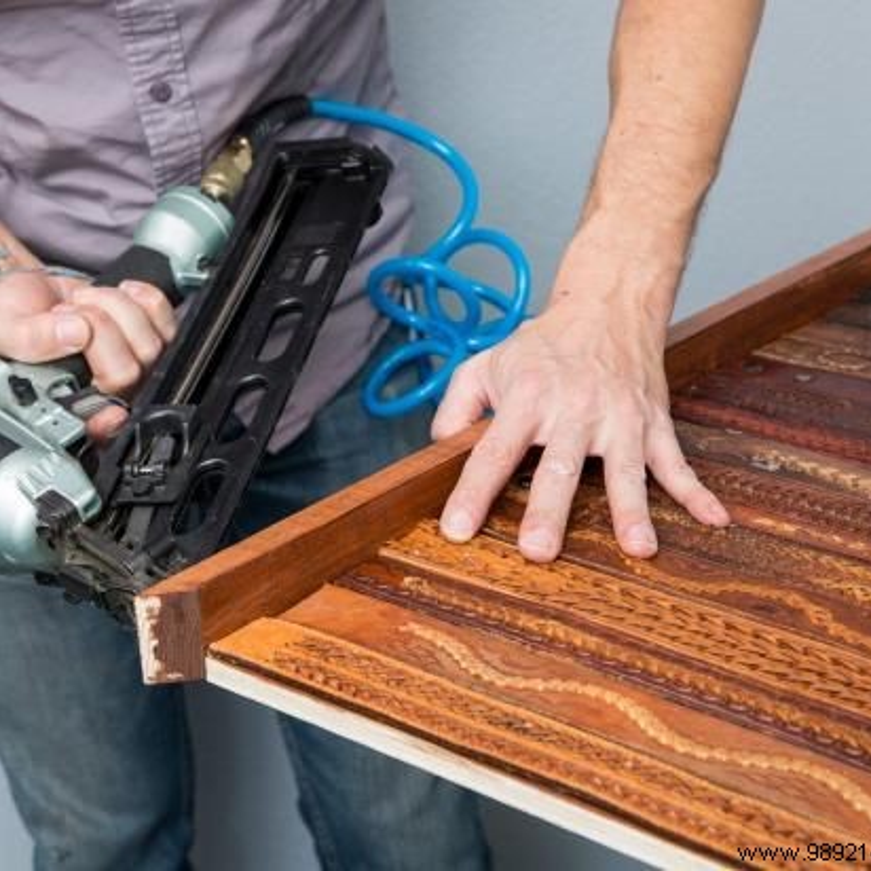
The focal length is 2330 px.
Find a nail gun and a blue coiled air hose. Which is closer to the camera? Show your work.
Nail gun: pixel (182, 417), depth ≈ 124.0 cm
Blue coiled air hose: pixel (434, 282), depth ≈ 151.6 cm
Compare the depths: 124.0 < 151.6
Answer: nail gun
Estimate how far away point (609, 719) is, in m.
1.058
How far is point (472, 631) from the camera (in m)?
1.123
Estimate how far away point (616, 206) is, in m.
1.334
